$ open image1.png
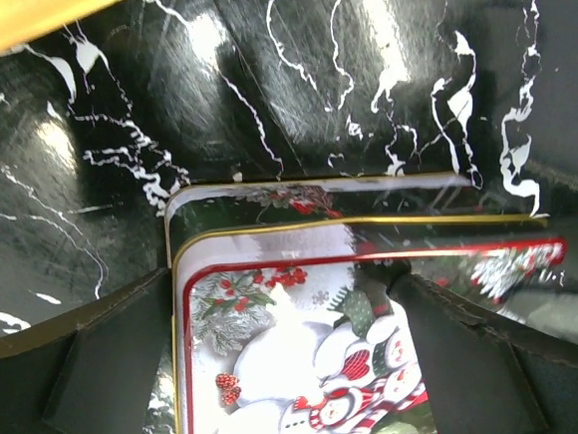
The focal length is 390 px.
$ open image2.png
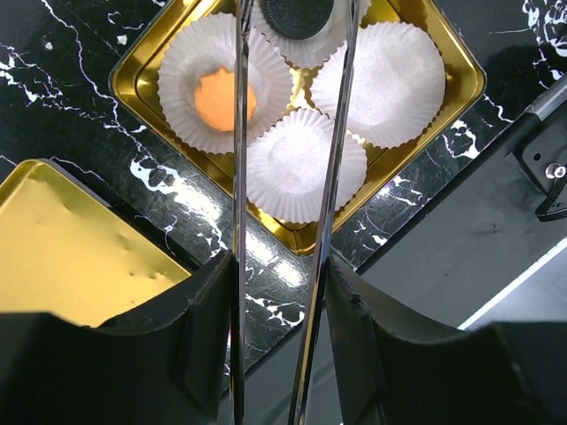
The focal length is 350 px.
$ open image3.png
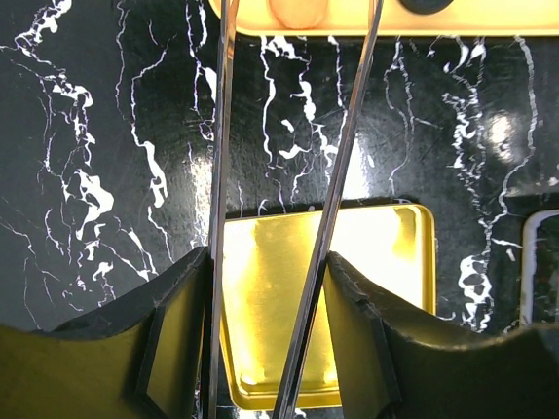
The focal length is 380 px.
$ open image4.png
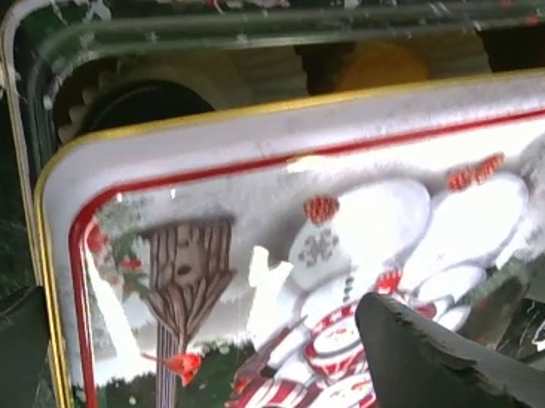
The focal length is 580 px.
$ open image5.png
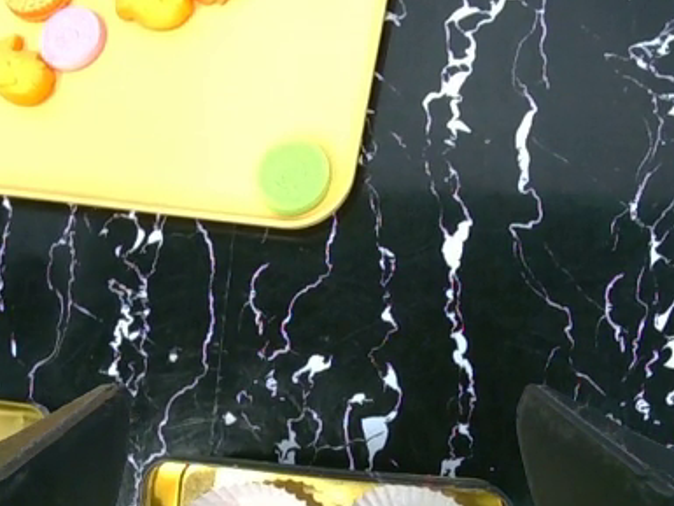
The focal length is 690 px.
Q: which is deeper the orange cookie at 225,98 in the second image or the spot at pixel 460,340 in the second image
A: The orange cookie at 225,98 in the second image
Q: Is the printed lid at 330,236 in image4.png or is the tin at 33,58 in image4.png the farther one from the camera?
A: The printed lid
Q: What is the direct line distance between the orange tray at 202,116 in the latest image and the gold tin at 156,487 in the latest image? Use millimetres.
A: 220 millimetres
